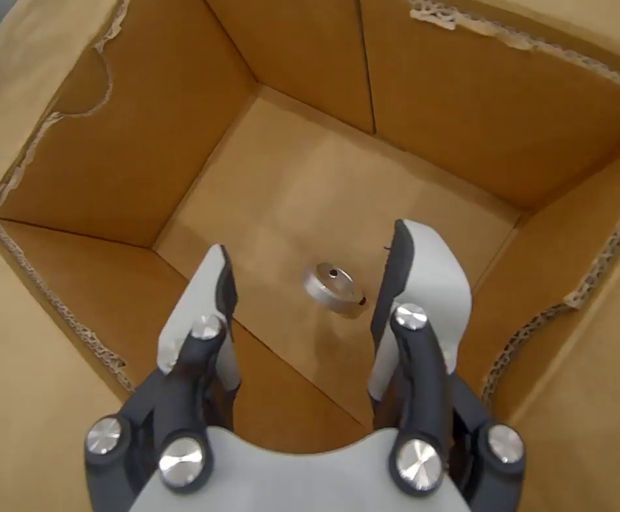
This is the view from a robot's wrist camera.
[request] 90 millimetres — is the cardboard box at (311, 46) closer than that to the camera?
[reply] No.
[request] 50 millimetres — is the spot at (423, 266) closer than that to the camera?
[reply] No.
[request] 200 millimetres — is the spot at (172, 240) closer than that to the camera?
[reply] No.
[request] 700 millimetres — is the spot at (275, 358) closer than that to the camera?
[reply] Yes.
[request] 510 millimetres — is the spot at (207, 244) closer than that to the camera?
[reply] Yes.
